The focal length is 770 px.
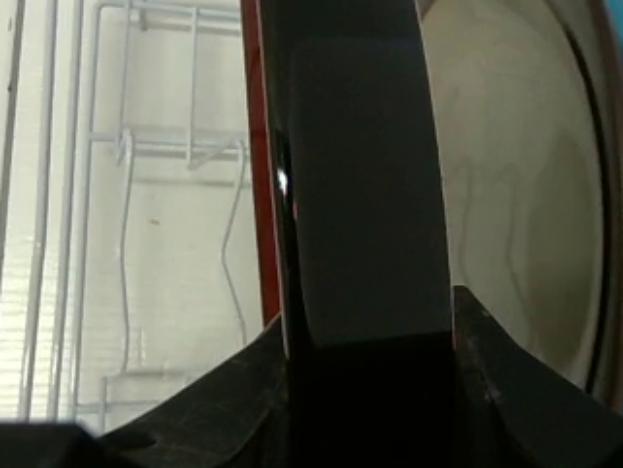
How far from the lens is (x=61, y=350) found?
0.329m

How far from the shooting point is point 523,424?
0.077 metres

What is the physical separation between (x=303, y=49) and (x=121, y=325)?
0.851ft

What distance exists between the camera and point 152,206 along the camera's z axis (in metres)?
0.349

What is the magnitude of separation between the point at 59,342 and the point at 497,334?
0.844 ft

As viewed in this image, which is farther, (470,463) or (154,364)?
(154,364)

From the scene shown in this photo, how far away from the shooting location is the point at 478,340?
4.20 inches

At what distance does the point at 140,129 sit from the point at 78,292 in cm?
7.7

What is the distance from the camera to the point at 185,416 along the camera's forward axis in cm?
8.4

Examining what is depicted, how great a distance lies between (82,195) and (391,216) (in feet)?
0.874

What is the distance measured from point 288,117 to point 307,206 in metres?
0.012

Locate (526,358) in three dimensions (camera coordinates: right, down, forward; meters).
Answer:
(0.028, 0.016, 0.099)

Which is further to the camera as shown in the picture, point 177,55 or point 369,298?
point 177,55

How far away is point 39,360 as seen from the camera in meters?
0.331

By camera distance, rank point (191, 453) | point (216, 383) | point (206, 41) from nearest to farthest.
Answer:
point (191, 453), point (216, 383), point (206, 41)

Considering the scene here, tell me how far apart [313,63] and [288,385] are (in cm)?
4.1

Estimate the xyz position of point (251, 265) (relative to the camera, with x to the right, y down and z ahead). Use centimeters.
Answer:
(-2.7, 1.4, 35.4)

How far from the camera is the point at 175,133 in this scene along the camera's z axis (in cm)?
35.7

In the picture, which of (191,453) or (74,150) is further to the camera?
(74,150)

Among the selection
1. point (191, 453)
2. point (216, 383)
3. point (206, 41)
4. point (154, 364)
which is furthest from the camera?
point (206, 41)

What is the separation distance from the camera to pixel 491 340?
0.106m

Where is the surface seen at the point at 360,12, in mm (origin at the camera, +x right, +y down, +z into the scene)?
(7, -30, 103)

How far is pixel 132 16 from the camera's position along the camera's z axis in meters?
0.361
